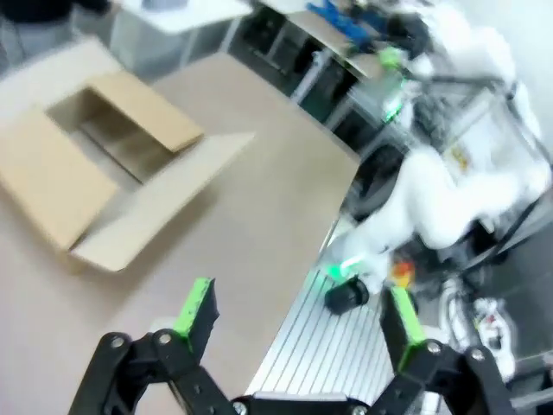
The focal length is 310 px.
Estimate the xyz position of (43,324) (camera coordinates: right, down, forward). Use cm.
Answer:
(-36.8, 17.8, 37.5)

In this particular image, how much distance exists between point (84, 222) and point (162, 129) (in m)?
0.220

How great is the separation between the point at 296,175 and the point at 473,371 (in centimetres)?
76.2

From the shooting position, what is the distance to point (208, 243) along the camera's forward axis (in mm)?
604

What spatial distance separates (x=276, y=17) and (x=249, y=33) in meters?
0.339

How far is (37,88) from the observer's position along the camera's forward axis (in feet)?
1.408

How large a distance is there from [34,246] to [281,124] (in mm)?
721

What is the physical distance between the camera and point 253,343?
541 mm

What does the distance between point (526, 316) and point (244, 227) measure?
114.46 inches

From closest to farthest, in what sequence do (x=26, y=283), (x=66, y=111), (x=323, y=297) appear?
1. (x=26, y=283)
2. (x=66, y=111)
3. (x=323, y=297)

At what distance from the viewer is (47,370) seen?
13.43 inches

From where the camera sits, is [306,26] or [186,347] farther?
[306,26]

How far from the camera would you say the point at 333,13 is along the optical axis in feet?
5.920

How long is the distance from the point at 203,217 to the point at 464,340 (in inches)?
37.25

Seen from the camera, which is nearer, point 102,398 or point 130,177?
point 102,398

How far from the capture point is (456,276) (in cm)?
103.0

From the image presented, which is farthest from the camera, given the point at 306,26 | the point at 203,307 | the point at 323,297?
the point at 306,26

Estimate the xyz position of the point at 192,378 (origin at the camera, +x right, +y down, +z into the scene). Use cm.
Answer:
(-2.3, 4.6, 7.7)

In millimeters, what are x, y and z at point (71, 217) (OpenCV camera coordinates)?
(-290, 7, 378)

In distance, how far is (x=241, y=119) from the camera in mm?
832

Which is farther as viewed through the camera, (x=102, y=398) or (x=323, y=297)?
(x=323, y=297)

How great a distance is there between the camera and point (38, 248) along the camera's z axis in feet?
1.400

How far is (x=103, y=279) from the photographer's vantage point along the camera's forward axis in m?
0.466
